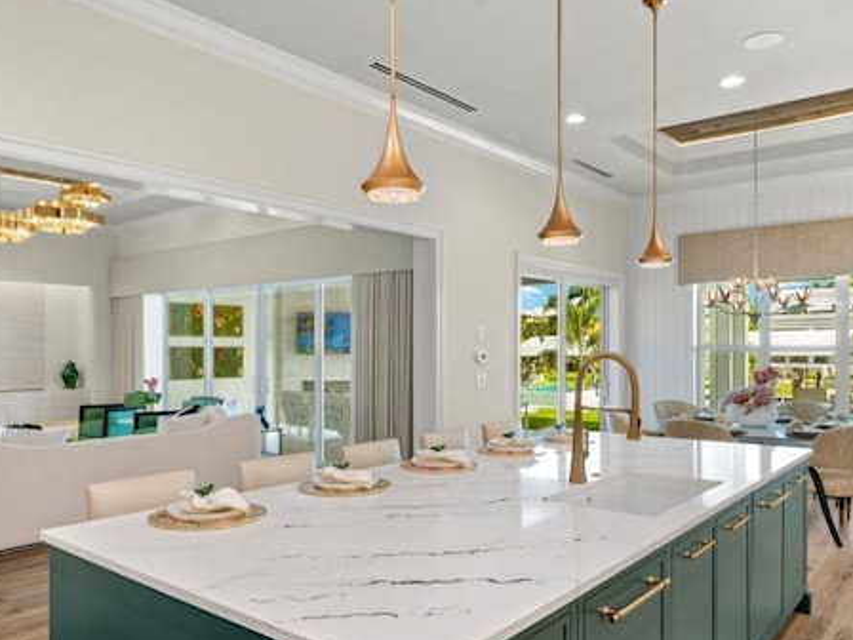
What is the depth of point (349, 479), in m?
2.42
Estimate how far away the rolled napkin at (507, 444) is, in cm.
325.0
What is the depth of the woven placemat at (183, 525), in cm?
198.5
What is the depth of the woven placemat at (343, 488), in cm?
238.3
